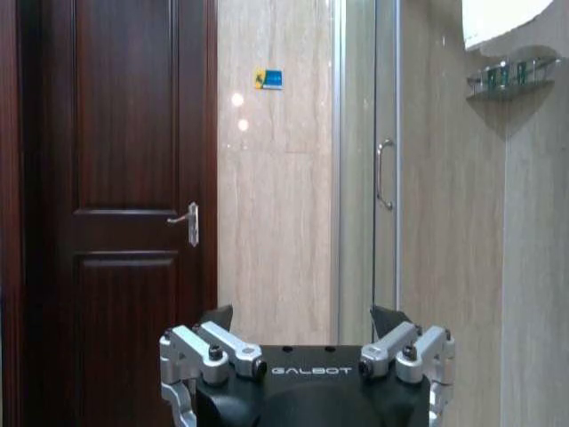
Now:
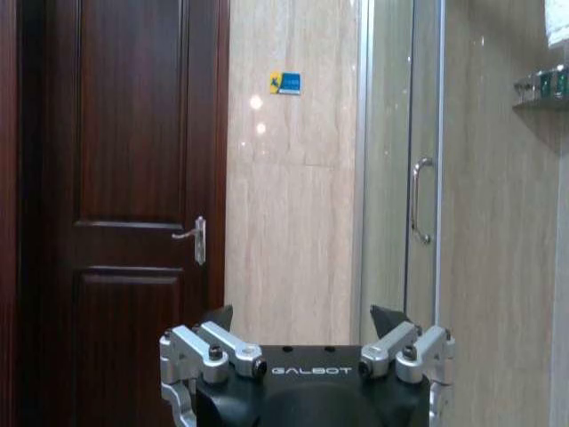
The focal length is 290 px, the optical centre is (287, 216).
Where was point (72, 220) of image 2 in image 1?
[71, 209]
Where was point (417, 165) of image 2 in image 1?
[380, 146]
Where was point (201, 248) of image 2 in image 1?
[194, 231]
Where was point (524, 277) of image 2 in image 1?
[478, 245]
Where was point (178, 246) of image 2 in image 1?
[172, 230]
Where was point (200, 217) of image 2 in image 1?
[193, 202]
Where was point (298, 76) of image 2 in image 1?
[280, 72]
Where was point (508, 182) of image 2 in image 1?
[463, 164]
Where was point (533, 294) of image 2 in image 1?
[486, 259]
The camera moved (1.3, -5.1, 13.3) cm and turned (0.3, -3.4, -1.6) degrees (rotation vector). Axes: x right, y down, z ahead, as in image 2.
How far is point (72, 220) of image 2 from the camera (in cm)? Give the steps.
Same point in image 1: (71, 209)
Lens distortion: small
With the camera's turn undone = (71, 209) rotated by (-0.3, 3.4, 1.6) degrees = (97, 205)
Parallax in x = 97 - 72 = 25 px
Pixels from centre = 97 - 287 = -190 px
Depth = (focal length · move right - pixels from centre · move ahead) / parallax = (290 · 1.3 - (-190) · 13.3) / 25 = (377 - (-2527)) / 25 = 2904 / 25 = 116.2 cm
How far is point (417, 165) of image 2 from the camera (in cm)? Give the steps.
Same point in image 1: (380, 146)
Lens distortion: small, but non-square pixels can throw off triangulation
Depth by eye ≈ 72.5 cm
